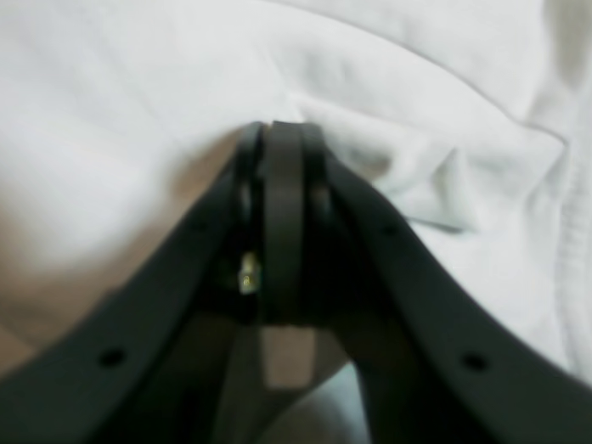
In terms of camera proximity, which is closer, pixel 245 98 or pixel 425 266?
pixel 425 266

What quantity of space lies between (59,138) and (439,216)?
0.341 ft

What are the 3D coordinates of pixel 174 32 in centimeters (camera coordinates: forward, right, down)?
(11.6, -3.1, -4.8)

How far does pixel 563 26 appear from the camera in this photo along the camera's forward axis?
14.3 centimetres

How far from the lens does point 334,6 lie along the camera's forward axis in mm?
124

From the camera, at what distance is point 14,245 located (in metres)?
0.108

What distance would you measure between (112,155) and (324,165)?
0.054 metres

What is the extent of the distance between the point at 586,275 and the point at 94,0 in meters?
0.164

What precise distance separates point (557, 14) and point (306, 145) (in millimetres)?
101

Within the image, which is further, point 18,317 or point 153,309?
point 18,317

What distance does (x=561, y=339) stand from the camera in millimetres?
152

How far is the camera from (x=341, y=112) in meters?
0.128

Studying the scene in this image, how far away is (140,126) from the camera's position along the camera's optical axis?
0.115 meters

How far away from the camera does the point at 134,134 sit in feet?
0.377

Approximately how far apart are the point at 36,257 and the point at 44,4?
2.35 inches

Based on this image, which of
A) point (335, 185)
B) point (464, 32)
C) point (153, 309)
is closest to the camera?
point (153, 309)

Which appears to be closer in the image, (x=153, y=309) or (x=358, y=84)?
(x=153, y=309)

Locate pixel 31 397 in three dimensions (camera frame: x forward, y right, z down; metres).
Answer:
(0.053, -0.030, 0.020)

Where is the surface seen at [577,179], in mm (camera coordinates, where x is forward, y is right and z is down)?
(147, 89, -14)

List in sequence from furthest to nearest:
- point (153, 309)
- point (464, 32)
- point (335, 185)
1. point (464, 32)
2. point (335, 185)
3. point (153, 309)

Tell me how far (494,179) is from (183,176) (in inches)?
3.59

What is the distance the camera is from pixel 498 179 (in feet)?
0.460

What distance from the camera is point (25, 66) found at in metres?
0.107
